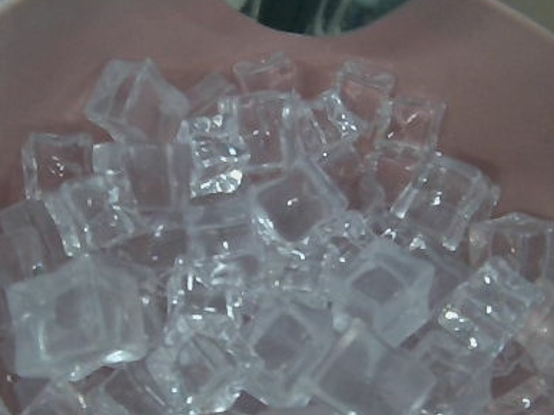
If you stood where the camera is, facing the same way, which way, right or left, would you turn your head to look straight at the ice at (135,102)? left
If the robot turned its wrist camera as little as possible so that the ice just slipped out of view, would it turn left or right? right
